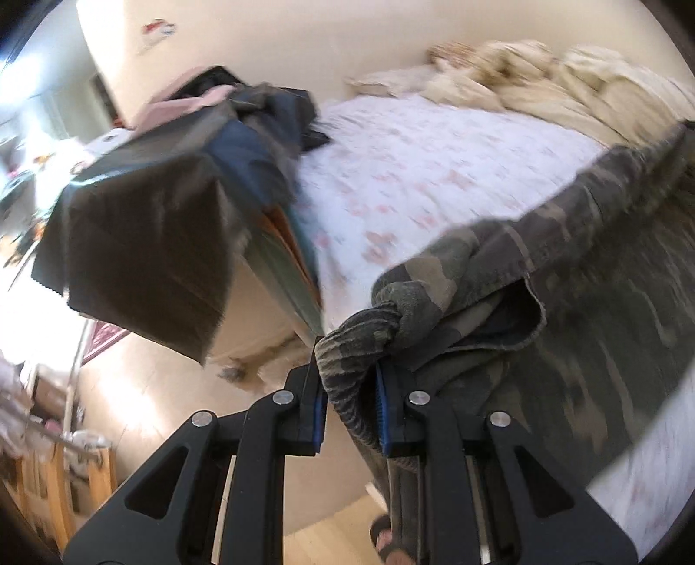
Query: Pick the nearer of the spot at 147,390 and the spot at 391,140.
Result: The spot at 391,140.
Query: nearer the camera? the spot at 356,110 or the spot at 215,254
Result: The spot at 215,254.
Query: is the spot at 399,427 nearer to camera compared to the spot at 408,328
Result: Yes.
